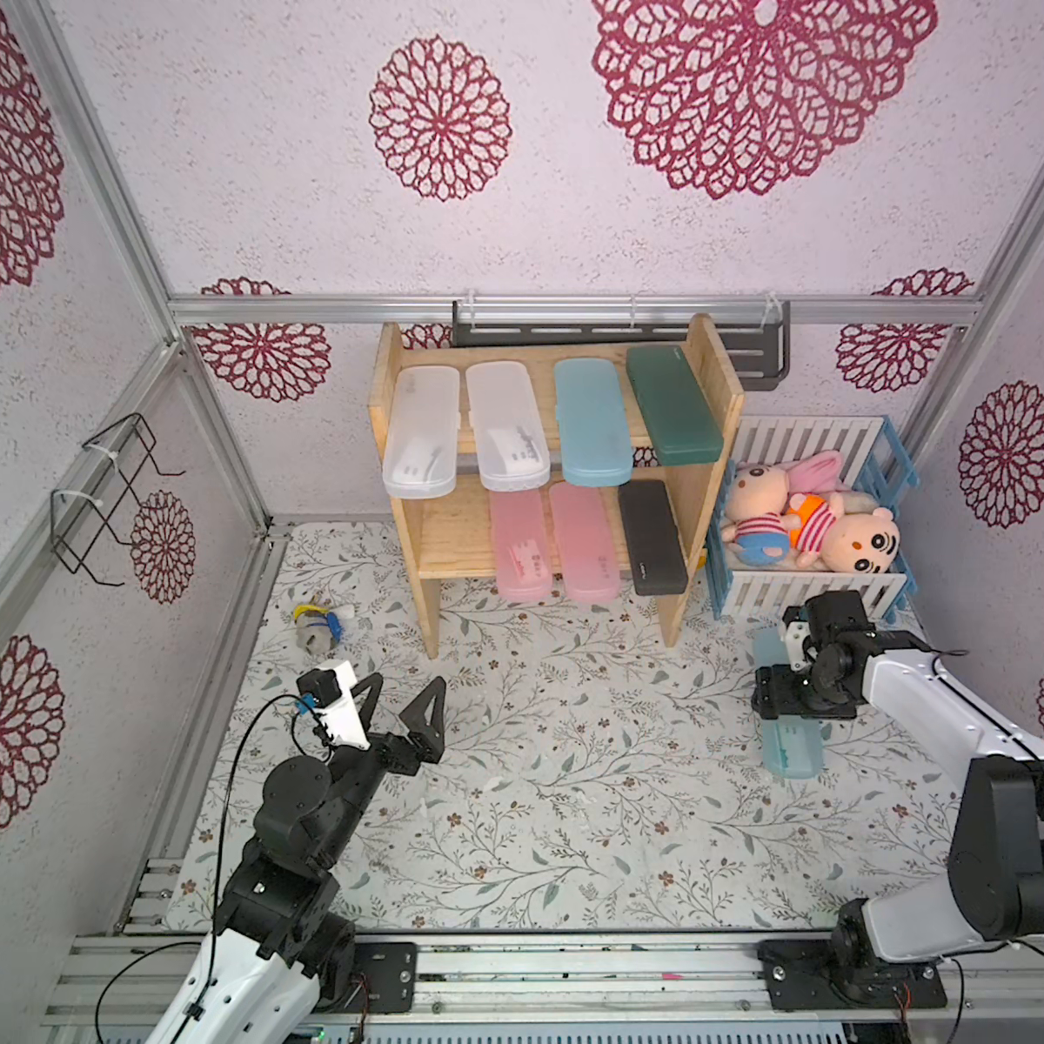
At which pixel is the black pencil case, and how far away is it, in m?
(655, 547), 0.896 m
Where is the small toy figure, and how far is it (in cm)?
(317, 631), 101.6 cm
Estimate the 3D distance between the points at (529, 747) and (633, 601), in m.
0.32
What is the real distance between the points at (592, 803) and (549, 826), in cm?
6.8
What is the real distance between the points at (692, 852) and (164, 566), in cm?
86.3
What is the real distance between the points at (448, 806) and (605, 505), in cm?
48.1
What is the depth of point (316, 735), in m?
0.62
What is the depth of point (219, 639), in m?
1.12
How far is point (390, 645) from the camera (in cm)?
106.1
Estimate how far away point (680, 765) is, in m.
0.93
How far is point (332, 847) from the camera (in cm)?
60.7
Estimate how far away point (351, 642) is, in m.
1.06
